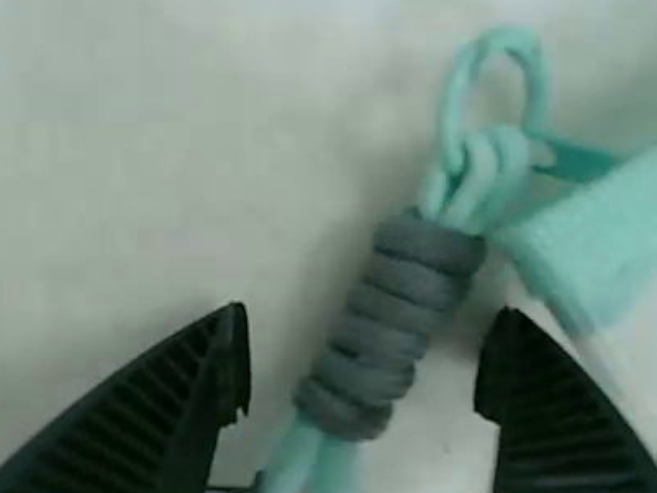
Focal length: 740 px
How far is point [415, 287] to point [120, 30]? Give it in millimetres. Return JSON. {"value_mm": 80}
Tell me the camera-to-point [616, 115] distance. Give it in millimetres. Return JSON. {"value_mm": 152}
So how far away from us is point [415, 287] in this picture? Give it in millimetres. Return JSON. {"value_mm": 135}
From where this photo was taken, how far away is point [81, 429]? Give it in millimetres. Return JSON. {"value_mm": 99}
